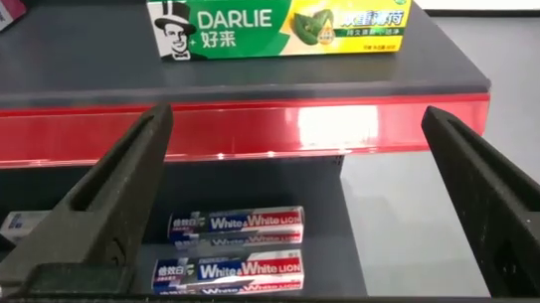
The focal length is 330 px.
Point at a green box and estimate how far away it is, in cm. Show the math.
Position in the image: (278, 19)
Edge pixels: (152, 24), (407, 14)
Apparent size = sqrt((407 - 152)^2 + (24 - 14)^2) = 255 px
True size ≈ 18.9 cm
Distance from the camera = focal length * true size / apparent size = 330 * 18.9 / 255 = 24.5 cm
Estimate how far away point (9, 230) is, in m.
0.565
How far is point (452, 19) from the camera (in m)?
2.273
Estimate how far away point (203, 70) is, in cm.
24.2
